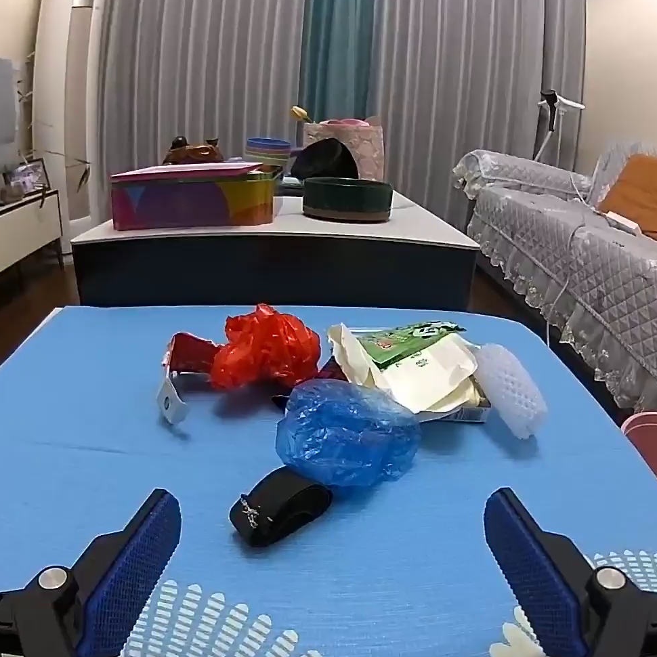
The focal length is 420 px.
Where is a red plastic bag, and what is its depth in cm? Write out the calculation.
Location: (271, 345)
Opposite edges: (219, 347), (319, 344)
Apparent span = √((319 - 219)² + (347 - 344)²) = 100 px
Physical span ≈ 8.5 cm
Depth = focal length · physical span / apparent span = 420 · 8.5 / 100 = 35.7 cm
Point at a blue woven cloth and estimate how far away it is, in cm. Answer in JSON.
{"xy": [385, 613], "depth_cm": 20.6}
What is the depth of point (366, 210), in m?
0.590
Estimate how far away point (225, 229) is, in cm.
52.6
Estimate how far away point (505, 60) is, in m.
1.768
